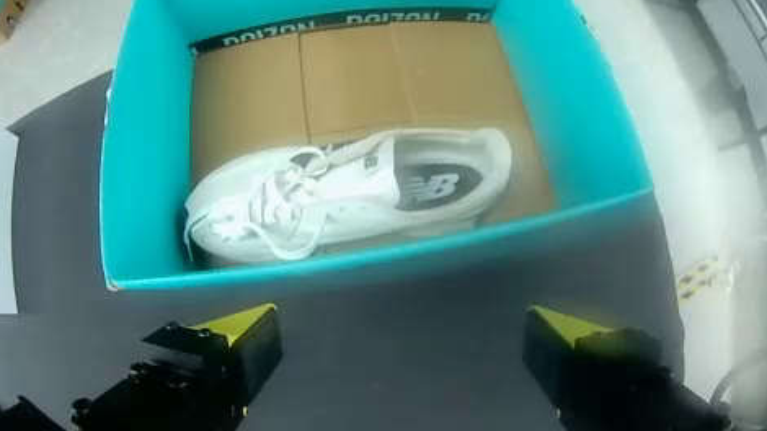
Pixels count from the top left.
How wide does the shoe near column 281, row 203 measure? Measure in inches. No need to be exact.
Probably around 3 inches.
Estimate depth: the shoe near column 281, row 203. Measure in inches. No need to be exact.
Around 10 inches.
